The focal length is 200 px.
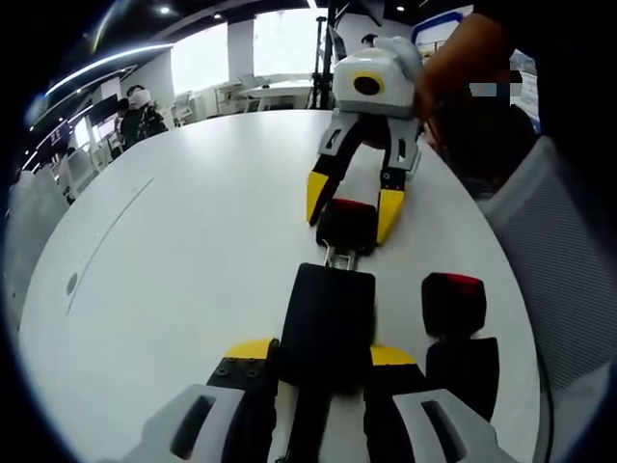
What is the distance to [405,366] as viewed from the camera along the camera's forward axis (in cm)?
7.3

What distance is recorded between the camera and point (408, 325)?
133 millimetres

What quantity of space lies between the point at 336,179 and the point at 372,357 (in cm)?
16.5

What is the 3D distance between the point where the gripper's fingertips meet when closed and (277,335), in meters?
0.03

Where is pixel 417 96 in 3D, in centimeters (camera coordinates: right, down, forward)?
(10.5, -15.5, 15.1)

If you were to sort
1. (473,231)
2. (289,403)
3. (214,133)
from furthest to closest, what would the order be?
(214,133), (473,231), (289,403)

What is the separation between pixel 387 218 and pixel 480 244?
14.0cm

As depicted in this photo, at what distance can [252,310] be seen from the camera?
0.14 m

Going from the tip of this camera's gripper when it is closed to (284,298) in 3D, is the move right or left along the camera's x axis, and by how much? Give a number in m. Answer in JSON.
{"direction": "left", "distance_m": 0.028}

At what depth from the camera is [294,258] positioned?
0.17m

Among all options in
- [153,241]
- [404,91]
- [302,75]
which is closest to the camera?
[404,91]

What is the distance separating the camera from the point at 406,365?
0.07 metres

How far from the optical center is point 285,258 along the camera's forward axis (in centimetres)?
17.1

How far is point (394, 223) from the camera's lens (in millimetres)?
203

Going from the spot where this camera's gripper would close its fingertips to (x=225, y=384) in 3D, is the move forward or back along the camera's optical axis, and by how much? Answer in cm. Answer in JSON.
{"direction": "back", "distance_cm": 5.7}

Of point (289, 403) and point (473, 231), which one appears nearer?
point (289, 403)

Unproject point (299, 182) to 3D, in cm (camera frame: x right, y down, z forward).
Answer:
(-2.2, -7.8, 24.6)

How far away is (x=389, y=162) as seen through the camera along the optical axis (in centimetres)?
16.9

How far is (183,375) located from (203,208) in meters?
0.18

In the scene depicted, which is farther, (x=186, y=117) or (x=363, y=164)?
(x=186, y=117)

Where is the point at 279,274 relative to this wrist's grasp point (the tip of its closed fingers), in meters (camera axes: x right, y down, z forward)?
(-0.034, -0.035, 0.045)

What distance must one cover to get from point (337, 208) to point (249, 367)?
14.2 cm

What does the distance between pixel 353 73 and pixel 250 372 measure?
8.47 inches

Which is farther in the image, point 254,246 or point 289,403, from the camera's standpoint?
point 254,246

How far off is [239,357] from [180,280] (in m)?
0.11

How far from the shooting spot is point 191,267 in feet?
0.53

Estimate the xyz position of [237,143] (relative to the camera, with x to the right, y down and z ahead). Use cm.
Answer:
(-16.0, -20.5, 35.1)
